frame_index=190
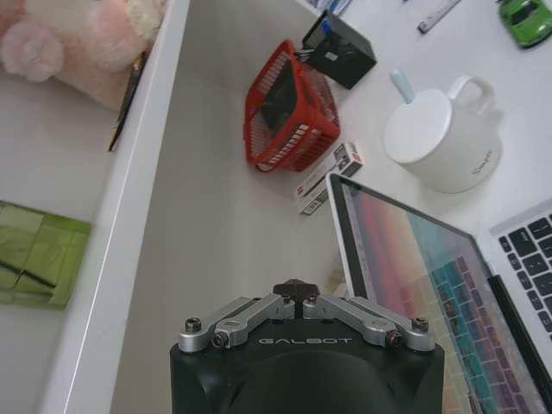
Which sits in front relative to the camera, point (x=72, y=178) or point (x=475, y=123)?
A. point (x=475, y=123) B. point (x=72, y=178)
A
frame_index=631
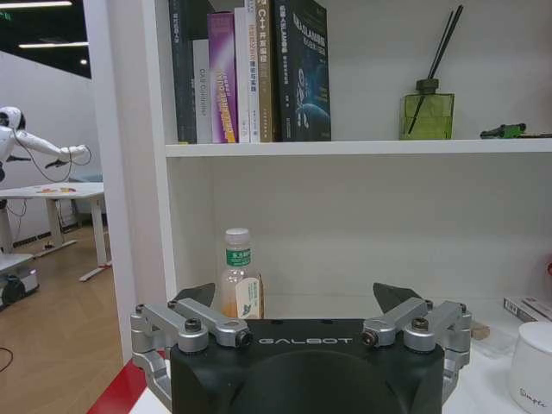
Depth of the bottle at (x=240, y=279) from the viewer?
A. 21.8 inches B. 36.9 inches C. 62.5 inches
A
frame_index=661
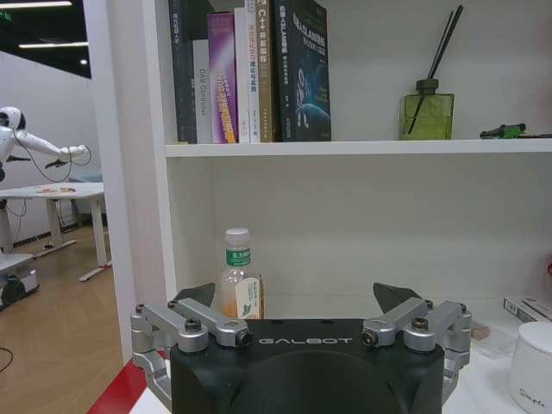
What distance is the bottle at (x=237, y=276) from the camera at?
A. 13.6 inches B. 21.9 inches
B
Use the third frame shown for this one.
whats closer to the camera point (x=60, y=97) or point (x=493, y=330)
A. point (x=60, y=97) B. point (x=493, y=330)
B
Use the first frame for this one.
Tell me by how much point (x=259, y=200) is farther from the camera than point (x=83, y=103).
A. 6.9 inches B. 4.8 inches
B
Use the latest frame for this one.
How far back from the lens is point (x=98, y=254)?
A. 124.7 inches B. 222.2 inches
A
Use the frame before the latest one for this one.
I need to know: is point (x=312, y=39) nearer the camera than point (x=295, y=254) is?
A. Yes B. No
A
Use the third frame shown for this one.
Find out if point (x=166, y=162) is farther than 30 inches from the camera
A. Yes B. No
B
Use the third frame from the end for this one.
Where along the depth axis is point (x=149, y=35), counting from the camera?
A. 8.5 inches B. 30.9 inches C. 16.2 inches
C
